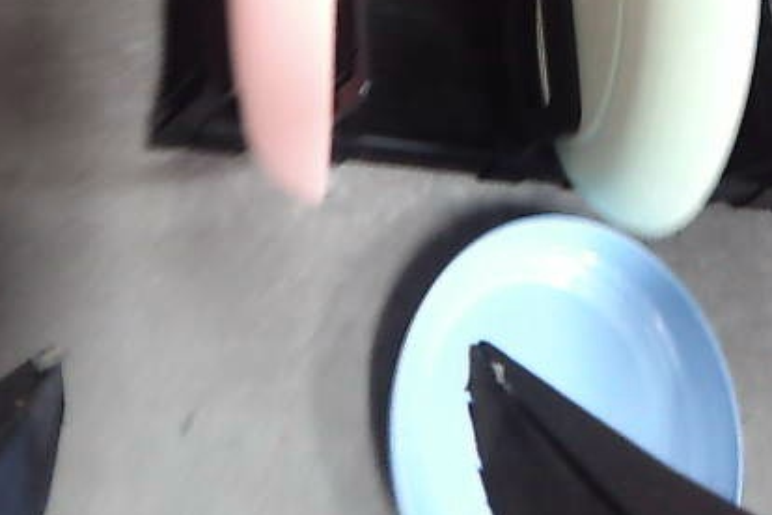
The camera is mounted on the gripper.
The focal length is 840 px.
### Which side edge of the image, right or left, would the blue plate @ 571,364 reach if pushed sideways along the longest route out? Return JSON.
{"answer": "left"}

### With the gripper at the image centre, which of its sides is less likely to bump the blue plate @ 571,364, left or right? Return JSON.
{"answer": "left"}

